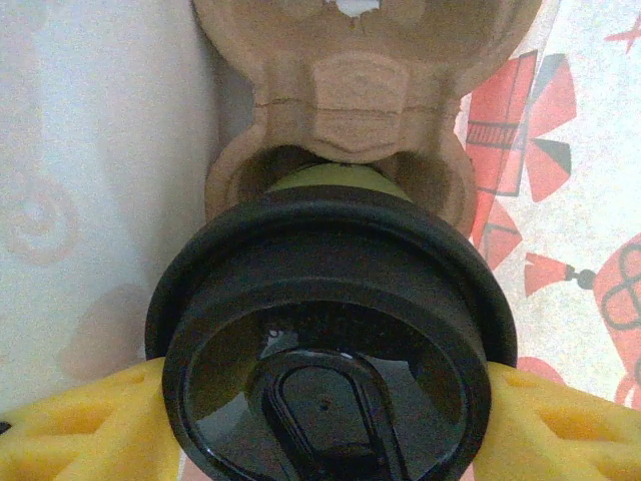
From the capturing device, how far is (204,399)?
0.265 feet

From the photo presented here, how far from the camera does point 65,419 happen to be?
7.0cm

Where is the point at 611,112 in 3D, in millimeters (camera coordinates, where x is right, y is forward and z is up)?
(71, 94, 31)

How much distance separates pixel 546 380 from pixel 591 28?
0.090 m

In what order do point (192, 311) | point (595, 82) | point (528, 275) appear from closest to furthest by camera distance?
point (192, 311) < point (595, 82) < point (528, 275)

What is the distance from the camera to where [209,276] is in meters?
0.081

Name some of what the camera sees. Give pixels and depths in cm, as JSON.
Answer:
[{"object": "takeout coffee", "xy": [330, 332], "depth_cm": 7.4}, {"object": "brown cardboard cup carrier", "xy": [362, 91], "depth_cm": 12.9}]

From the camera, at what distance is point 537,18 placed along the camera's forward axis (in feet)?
0.394

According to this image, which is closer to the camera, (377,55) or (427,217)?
(427,217)

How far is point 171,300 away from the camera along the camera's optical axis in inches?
3.41

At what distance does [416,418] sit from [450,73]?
4.29 inches

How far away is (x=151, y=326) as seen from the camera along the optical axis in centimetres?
8.8

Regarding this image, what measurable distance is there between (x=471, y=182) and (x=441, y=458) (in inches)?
3.99

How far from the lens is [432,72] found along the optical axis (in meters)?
0.131

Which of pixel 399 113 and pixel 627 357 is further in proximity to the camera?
pixel 399 113

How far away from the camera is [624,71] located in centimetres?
9.1

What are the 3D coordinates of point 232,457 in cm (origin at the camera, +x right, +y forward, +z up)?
(-2.0, 8.8, -4.9)
